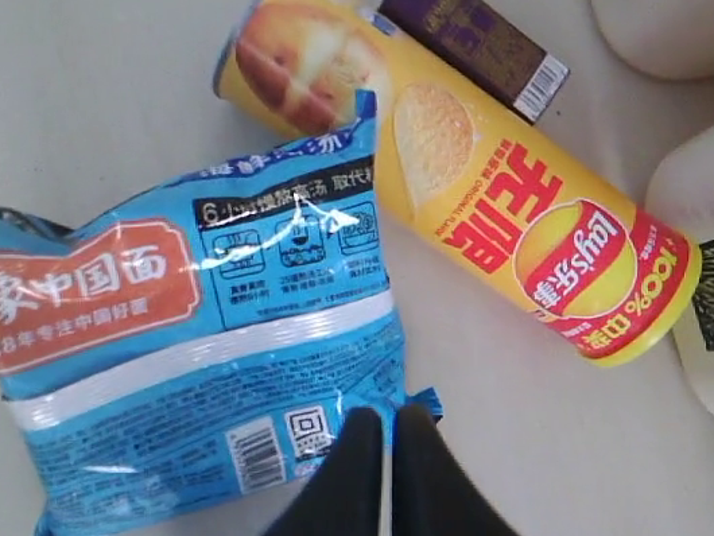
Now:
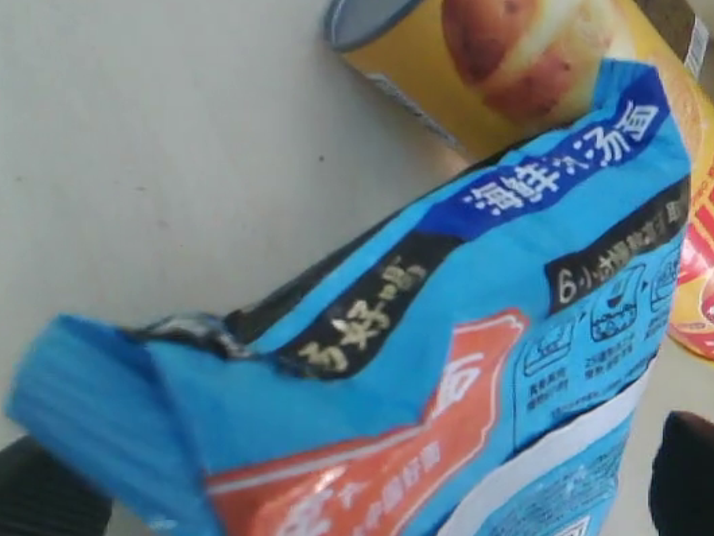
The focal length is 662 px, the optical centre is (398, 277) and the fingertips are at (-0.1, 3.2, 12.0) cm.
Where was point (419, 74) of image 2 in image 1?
[247, 106]
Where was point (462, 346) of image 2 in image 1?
[133, 237]
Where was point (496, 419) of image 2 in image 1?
[200, 301]
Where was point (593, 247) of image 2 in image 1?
[253, 196]
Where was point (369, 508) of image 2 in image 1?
[79, 316]
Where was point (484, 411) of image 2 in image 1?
[187, 292]
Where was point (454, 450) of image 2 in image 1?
[161, 310]
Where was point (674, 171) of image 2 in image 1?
[354, 157]
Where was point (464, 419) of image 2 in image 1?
[167, 292]
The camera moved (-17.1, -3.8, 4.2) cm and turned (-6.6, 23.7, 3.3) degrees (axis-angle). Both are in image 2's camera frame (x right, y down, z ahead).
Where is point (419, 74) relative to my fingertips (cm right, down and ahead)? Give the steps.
Match in image 1: (247, 106)
Lens distortion: small
Corrected for the turn = (247, 106) rotated by (6.6, -23.7, -3.3) degrees = (-125, -7)
Shift in x = -125 - 419 = -544 px
Pixels from centre = -125 - 398 = -523 px
Depth = (focal length * move right - pixels from centre * move ahead) / shift = (662 * (-17.1) - (-523) * 4.2) / (-544) = (-11320.2 - (-2196.6)) / (-544) = -9123.6 / (-544) = 16.8 cm
Right of the camera = (x - centre x) * depth / focal length = (419 - 398) * 16.8 / 662 = 0.5 cm
Down from the camera = (y - centre y) * depth / focal length = (74 - 277) * 16.8 / 662 = -5.2 cm
Offset = (right, down, depth) - fingertips = (0.5, -5.2, 16.8) - (-0.1, 3.2, 12.0) = (0.6, -8.4, 4.8) cm
Between the fingers? no
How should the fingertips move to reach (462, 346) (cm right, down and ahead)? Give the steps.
Match in image 1: (133, 237)
Lens distortion: small
Corrected for the turn = (133, 237) rotated by (6.6, -23.7, -3.3) degrees = (-290, 163)
Shift in x = -290 - 462 = -752 px
Pixels from centre = -290 - 398 = -688 px
Depth = (focal length * move right - pixels from centre * move ahead) / shift = (662 * (-17.1) - (-688) * 4.2) / (-752) = (-11320.2 - (-2889.6)) / (-752) = -8430.6 / (-752) = 11.2 cm
Right of the camera = (x - centre x) * depth / focal length = (462 - 398) * 11.2 / 662 = 1.1 cm
Down from the camera = (y - centre y) * depth / focal length = (346 - 277) * 11.2 / 662 = 1.2 cm
Offset = (right, down, depth) - fingertips = (1.1, 1.2, 11.2) - (-0.1, 3.2, 12.0) = (1.2, -2.0, -0.8) cm
Between the fingers? no
